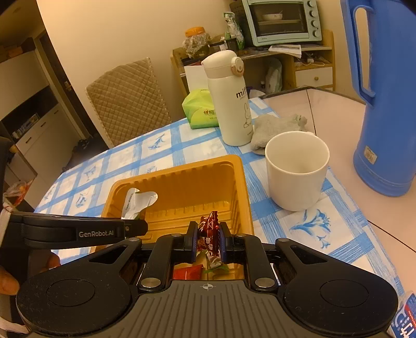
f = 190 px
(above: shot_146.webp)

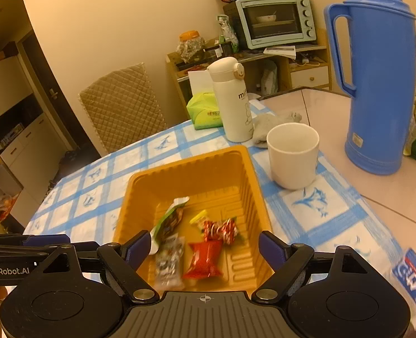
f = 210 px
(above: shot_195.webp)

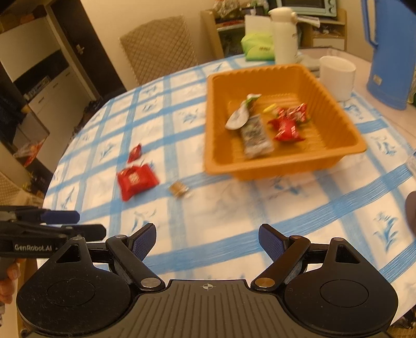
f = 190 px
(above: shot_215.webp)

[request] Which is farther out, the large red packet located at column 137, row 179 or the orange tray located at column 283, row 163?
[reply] the large red packet
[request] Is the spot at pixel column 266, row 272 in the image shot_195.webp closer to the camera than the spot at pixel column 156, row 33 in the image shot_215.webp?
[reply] yes
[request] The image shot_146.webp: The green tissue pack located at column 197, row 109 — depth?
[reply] about 440 mm
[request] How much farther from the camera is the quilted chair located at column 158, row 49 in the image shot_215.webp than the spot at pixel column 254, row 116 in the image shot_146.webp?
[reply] 534 mm
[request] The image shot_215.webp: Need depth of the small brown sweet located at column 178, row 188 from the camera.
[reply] about 291 mm
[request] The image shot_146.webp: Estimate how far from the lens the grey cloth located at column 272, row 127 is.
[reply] about 360 mm
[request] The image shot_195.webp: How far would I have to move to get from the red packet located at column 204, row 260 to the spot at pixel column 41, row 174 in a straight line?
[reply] about 2745 mm
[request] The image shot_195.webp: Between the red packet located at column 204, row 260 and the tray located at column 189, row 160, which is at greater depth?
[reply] the tray
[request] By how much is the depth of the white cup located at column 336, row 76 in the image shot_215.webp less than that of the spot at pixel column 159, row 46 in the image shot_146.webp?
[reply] 693 mm
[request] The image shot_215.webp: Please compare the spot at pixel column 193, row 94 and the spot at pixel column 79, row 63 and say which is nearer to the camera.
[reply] the spot at pixel column 193, row 94
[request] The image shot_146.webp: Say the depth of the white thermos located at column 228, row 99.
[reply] about 321 mm
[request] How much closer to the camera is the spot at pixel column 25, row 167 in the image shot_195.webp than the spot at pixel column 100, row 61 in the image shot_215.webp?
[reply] 510 mm
